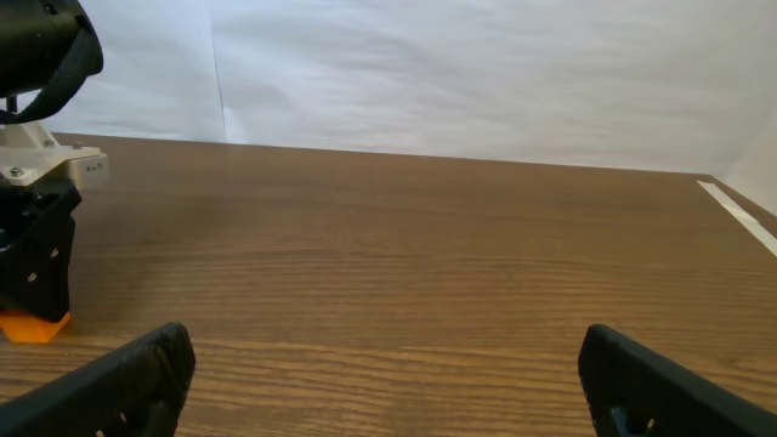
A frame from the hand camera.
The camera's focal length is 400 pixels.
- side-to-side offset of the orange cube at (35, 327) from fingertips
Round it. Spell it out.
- twenty-six centimetres left
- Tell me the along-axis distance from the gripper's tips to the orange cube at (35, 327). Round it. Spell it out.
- fourteen centimetres
